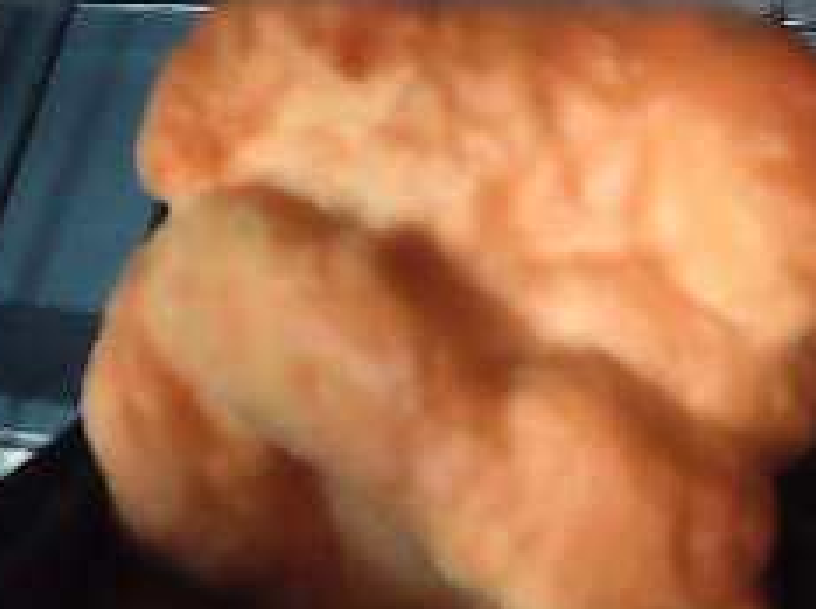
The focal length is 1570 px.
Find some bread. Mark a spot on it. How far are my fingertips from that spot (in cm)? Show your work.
Where the fingertips would meet: at (436, 457), depth: about 12.3 cm
Bread: at (485, 320), depth: about 9.4 cm
Forward = object depth - fingertip depth = 9.4 - 12.3 = -2.9 cm
Right of the fingertips: about 0.3 cm
Down from the fingertips: about -1.5 cm
Straight-line distance = sqrt(forward^2 + right^2 + down^2) = sqrt((-2.9)^2 + 0.3^2 + (-1.5)^2) = 3.3 cm
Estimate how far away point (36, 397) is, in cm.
22.6
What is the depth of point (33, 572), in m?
0.098
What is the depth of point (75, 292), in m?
0.257
